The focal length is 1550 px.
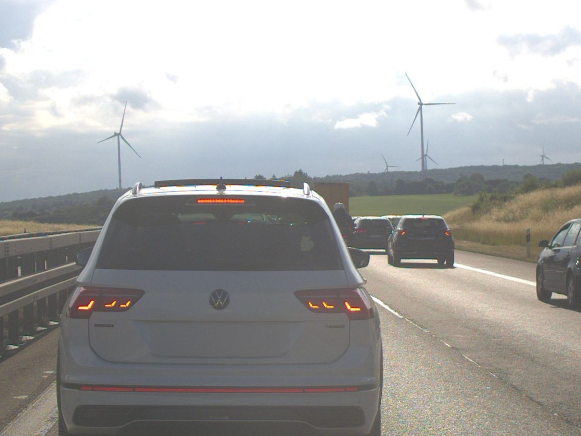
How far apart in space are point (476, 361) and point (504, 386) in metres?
2.17

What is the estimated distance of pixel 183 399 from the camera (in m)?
7.82

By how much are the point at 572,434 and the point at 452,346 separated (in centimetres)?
663

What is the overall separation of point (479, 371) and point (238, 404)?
22.3 feet

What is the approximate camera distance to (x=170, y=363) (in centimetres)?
792

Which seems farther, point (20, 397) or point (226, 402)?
point (20, 397)

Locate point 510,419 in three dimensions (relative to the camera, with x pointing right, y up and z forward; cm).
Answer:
(159, -145, 1120)

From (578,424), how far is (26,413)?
4.01m

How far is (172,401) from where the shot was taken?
7.84 meters

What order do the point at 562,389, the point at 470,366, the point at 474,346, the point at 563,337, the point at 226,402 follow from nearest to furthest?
the point at 226,402
the point at 562,389
the point at 470,366
the point at 474,346
the point at 563,337

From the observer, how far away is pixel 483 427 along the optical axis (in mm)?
10740

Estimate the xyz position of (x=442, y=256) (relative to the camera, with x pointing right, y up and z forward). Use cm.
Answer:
(436, -108, 4447)

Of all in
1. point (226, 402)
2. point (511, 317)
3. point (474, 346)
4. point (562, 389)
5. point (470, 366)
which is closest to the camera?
point (226, 402)

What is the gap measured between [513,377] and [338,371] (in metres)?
6.29

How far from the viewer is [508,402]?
1224 cm

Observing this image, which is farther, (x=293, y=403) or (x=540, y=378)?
(x=540, y=378)

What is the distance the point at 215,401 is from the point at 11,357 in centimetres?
924

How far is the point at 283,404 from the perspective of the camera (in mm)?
7910

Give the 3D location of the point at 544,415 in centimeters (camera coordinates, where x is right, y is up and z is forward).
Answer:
(189, -145, 1154)

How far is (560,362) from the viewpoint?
15544 millimetres

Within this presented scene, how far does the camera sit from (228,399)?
25.7ft

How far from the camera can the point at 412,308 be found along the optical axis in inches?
938

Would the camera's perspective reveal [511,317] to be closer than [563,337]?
No
